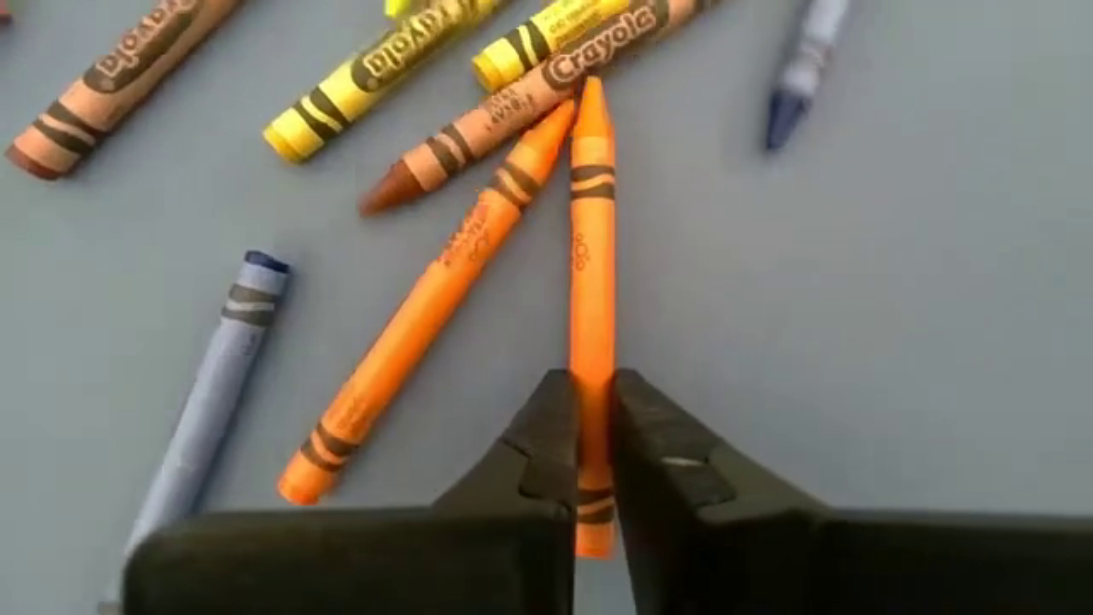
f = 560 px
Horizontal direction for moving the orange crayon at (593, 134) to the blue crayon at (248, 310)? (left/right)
left
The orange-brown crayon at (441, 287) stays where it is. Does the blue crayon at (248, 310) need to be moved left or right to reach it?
right
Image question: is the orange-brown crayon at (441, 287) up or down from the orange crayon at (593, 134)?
down
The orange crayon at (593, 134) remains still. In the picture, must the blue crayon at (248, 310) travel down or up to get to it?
up
